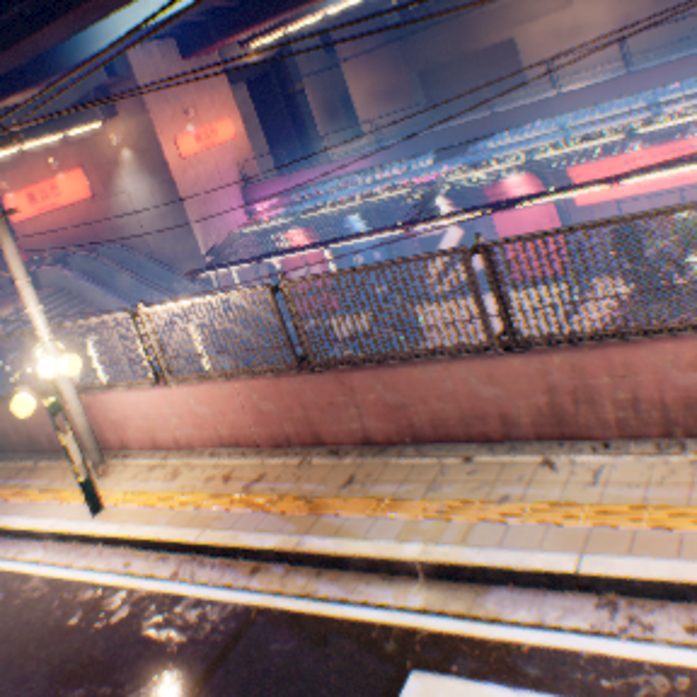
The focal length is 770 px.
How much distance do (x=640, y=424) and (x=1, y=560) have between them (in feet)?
26.6

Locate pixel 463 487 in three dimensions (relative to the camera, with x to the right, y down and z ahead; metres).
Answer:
(1.07, 1.35, 8.38)

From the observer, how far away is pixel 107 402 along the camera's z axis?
11.8 meters

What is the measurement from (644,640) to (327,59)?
5814 centimetres

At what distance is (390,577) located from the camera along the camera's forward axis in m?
7.69

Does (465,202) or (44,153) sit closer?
(465,202)

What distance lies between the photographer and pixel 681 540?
679 centimetres

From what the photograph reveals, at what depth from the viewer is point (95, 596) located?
29.0ft

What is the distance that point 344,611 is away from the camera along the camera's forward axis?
7.45 meters

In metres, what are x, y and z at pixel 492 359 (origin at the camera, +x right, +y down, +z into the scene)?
(1.42, 0.06, 8.54)

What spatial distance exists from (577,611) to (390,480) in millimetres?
2665

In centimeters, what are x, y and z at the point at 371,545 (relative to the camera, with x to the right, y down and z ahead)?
(14, 184, 789)

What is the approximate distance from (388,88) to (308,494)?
48.5m

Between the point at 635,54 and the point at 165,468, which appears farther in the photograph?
the point at 635,54

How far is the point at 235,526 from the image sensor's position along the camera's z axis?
8.96 metres

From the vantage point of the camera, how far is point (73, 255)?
34.7 m

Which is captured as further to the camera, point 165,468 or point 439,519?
point 165,468

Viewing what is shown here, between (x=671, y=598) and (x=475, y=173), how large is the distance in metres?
15.6

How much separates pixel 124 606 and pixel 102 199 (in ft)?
100

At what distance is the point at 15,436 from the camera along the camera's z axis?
1340cm

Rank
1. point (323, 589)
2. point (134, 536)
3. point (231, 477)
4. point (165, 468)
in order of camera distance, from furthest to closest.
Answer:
point (165, 468) > point (231, 477) > point (134, 536) > point (323, 589)

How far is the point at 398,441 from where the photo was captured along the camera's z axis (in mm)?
9564

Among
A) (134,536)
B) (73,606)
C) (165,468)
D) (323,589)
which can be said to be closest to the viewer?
(323,589)
